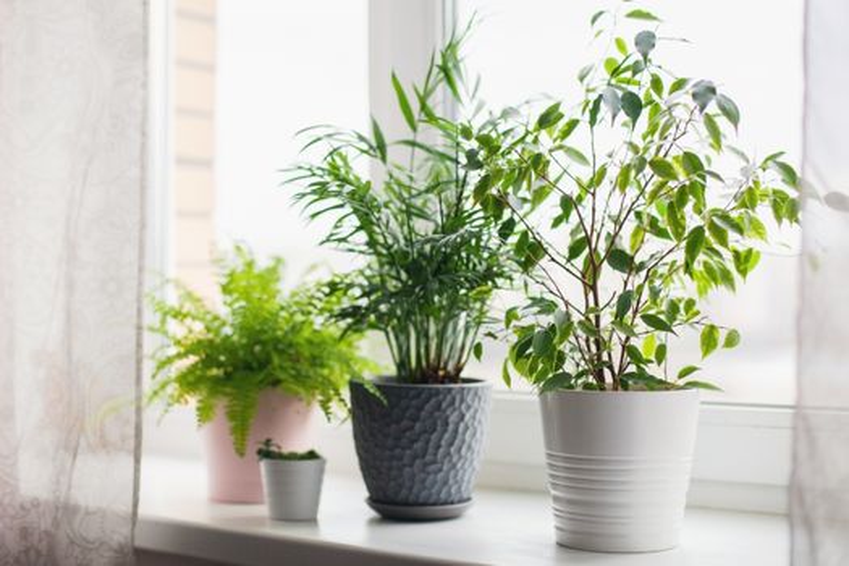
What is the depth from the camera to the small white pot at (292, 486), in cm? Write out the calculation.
Edges: (260, 472), (324, 472)
Physical size across the line of sight ~ 6.6 cm
Size in the image = 324 - 260 = 64 px
Focal length ~ 1930 px
Distance = focal length * physical size / size in the image = 1930 * 6.6 / 64 = 199.0 cm
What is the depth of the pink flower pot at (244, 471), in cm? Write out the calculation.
Edges: (263, 391), (262, 503)
Physical size across the line of sight ~ 12.4 cm
Size in the image = sqrt((263 - 262)**2 + (503 - 391)**2) = 112 px
Distance = focal length * physical size / size in the image = 1930 * 12.4 / 112 = 213.7 cm
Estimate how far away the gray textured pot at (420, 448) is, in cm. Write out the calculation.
Edges: (421, 384), (421, 521)
Physical size across the line of sight ~ 13.9 cm
Size in the image = 521 - 384 = 137 px
Distance = focal length * physical size / size in the image = 1930 * 13.9 / 137 = 195.8 cm
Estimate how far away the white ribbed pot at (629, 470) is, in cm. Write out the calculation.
Edges: (619, 391), (619, 553)
Physical size across the line of sight ~ 15.2 cm
Size in the image = 553 - 391 = 162 px
Distance = focal length * physical size / size in the image = 1930 * 15.2 / 162 = 181.1 cm
